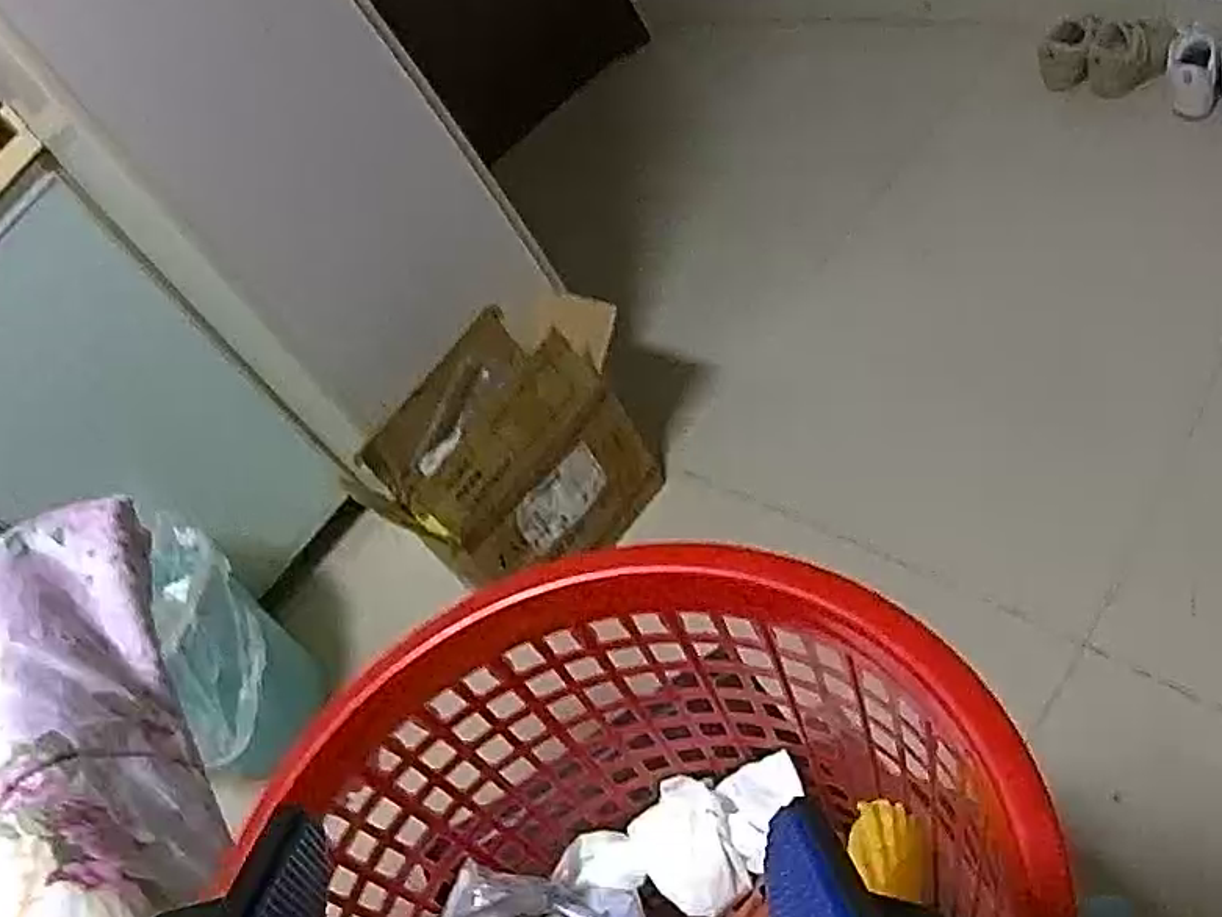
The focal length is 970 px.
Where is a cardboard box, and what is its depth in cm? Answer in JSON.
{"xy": [517, 456], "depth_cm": 105.6}
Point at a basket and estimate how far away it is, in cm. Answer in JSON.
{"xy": [534, 717], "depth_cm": 27.8}
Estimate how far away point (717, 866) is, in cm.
27.8
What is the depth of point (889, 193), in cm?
131.9
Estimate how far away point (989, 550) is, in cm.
92.9
